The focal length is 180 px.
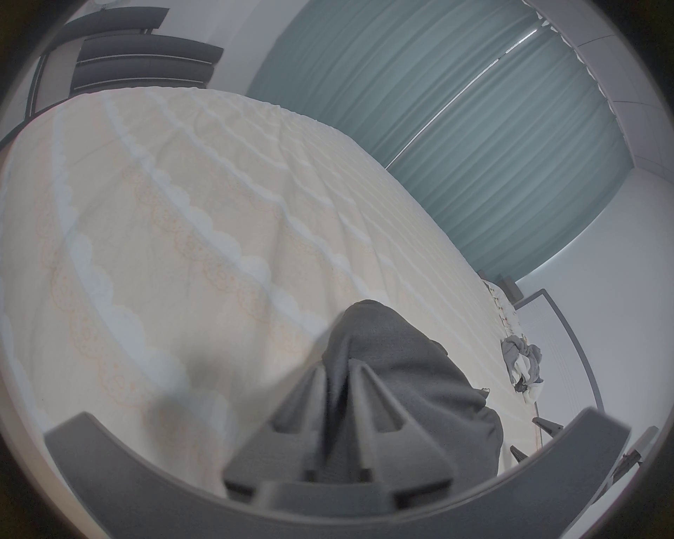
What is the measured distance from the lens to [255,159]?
0.616ft

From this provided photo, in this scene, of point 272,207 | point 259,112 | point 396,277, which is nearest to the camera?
point 272,207

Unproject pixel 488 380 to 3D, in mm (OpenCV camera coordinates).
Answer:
(324, 236, 277)

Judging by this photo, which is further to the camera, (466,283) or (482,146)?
(482,146)

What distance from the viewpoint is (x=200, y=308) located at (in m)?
0.079

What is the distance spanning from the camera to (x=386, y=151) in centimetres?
128.8

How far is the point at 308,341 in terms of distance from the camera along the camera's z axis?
10.8cm

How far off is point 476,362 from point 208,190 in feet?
1.559

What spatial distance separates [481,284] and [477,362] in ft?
3.687

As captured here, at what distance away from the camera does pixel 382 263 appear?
235mm

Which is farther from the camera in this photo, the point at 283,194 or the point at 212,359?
the point at 283,194

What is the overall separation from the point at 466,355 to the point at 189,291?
380 mm

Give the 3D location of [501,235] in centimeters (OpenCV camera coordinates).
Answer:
(148.1, -31.0, 126.8)

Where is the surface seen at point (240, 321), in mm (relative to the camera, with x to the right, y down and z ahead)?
(-51, 28, 90)

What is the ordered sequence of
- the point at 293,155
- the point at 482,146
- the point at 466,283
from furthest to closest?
the point at 482,146
the point at 466,283
the point at 293,155

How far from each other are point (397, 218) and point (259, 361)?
0.450 metres

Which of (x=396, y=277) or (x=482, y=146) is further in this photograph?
(x=482, y=146)

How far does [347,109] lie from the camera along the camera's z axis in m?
1.192

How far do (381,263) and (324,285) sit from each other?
4.46 inches

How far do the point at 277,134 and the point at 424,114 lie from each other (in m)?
1.424

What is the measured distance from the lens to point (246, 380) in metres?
0.075

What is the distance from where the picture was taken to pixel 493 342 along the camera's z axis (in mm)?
463

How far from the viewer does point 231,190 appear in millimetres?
136
